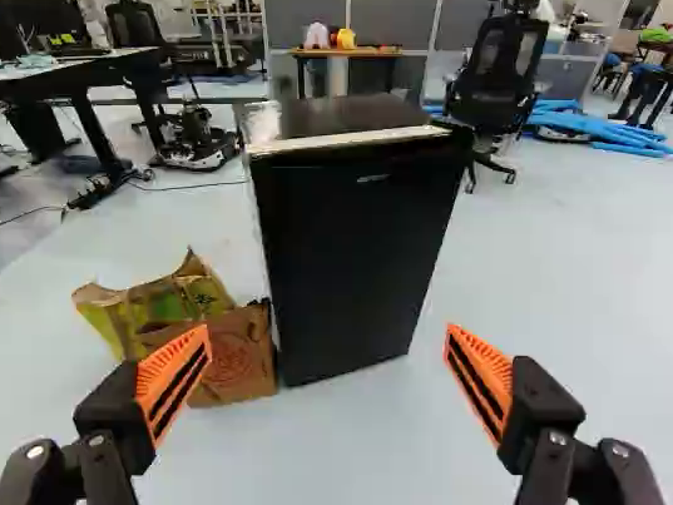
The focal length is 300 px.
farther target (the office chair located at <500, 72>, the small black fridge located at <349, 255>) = The office chair.
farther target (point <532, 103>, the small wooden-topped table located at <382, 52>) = The small wooden-topped table located at <382, 52>.
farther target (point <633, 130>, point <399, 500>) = Point <633, 130>.
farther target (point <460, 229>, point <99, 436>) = Point <460, 229>.
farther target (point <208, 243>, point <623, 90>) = Point <623, 90>.
